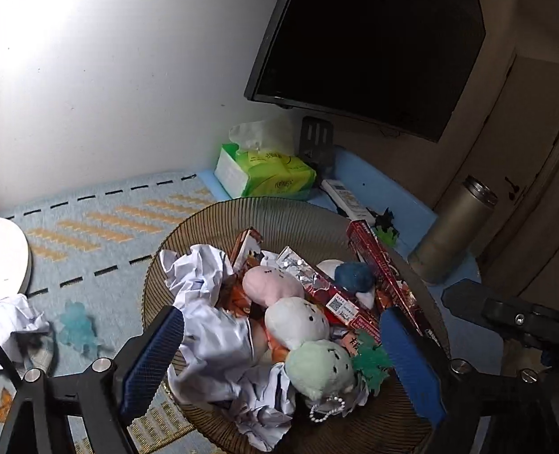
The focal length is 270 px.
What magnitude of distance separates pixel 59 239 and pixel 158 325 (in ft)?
0.817

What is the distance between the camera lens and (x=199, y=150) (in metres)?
0.403

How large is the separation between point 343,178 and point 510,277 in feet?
6.758

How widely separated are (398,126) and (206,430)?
0.669 metres

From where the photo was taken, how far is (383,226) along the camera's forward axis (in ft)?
1.547

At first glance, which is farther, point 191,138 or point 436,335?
point 191,138

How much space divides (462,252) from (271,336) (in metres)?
0.362

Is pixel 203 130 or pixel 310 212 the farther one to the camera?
pixel 203 130

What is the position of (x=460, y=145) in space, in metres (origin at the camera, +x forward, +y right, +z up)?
(1.733, 1.412, 0.648)

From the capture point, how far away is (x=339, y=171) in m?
0.569

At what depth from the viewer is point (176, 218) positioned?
12.96 inches

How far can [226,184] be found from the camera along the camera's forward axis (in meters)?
0.410

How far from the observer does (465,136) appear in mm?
1680

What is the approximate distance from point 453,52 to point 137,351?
34.88 inches

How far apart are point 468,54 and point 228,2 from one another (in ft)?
2.741

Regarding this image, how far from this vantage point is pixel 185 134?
0.366 m

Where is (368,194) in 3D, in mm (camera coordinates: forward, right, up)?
(530, 179, 66)

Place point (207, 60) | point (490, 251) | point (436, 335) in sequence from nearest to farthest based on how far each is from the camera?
point (436, 335) → point (207, 60) → point (490, 251)

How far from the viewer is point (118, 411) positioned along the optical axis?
0.051m

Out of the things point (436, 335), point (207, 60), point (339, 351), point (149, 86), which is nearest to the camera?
point (339, 351)

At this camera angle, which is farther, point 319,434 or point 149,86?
point 149,86

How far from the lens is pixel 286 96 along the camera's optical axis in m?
0.303

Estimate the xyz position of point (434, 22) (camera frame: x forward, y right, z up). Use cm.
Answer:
(38.3, 32.5, 43.4)
